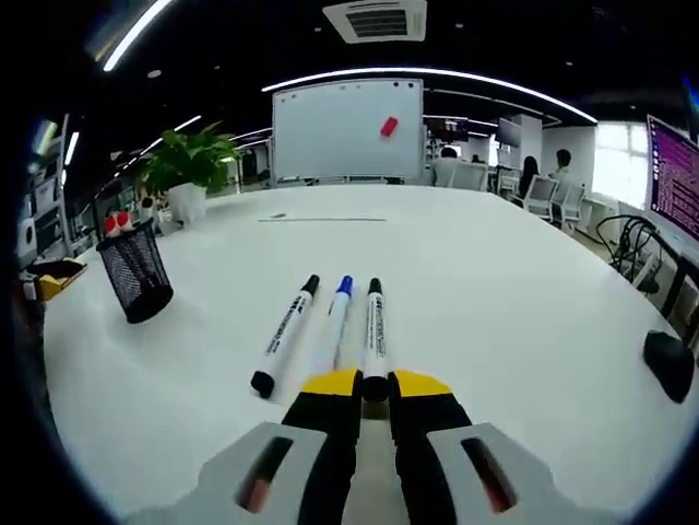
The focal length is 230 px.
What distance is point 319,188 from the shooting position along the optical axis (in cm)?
93.5

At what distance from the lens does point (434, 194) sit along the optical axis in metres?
0.763

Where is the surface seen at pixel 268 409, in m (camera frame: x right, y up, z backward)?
(-0.058, -0.085, -0.108)

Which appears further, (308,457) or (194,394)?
(194,394)

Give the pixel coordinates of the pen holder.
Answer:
[134, 273]

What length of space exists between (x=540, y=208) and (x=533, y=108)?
10.278 ft

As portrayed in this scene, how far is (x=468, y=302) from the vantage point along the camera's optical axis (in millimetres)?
201

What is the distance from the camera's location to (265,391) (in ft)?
0.377

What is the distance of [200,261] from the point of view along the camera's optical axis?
0.303 meters

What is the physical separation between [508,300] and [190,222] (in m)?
0.844

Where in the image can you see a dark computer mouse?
(668, 365)

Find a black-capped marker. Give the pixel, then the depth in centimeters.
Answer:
(375,326), 15.5 centimeters

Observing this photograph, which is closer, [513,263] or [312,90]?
[513,263]

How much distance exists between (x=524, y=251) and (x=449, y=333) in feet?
0.826

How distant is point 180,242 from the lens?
41.1 cm

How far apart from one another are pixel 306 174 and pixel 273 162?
25.4 cm

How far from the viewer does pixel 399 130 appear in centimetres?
111.9

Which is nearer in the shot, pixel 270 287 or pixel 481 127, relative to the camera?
pixel 270 287

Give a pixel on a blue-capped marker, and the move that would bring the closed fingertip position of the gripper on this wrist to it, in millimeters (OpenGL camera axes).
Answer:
[338, 315], offset (-33, 18, -43)

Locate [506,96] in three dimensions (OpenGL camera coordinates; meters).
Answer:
(2.879, 3.490, -3.098)

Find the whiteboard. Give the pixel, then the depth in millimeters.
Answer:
(347, 133), 1168 millimeters

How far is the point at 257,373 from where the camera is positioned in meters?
0.117
